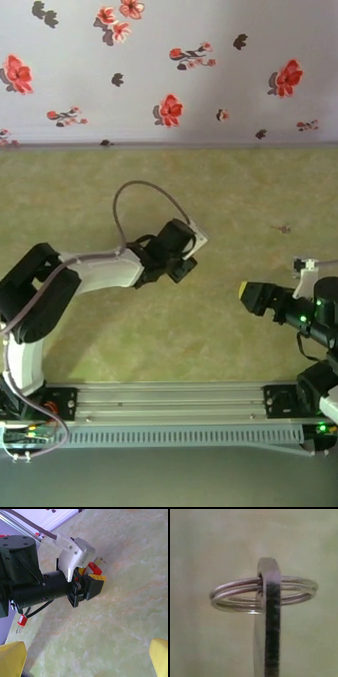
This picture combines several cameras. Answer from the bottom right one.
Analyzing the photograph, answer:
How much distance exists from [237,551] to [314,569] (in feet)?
0.112

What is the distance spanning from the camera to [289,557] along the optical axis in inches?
5.45

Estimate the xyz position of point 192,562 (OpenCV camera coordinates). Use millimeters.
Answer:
(-27, -14, 148)

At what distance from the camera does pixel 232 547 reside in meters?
0.145

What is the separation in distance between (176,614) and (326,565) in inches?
2.64

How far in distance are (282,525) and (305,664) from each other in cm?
5.9

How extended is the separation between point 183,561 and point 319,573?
2.38 inches

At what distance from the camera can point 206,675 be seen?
13.5 centimetres

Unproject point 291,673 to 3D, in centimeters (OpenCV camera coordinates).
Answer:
(1.4, 3.1, 12.8)

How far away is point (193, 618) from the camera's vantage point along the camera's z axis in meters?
0.142

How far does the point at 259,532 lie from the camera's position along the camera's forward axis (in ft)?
0.472

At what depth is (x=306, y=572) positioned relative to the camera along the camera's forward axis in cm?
13.5

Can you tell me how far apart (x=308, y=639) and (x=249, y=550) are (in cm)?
4.5

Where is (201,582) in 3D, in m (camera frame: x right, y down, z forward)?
(-0.023, -0.005, 0.145)

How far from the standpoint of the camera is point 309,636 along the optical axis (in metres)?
0.129

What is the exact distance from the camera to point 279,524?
0.468 ft

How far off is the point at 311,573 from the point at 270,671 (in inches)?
3.19

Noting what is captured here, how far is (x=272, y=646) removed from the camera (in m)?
0.060
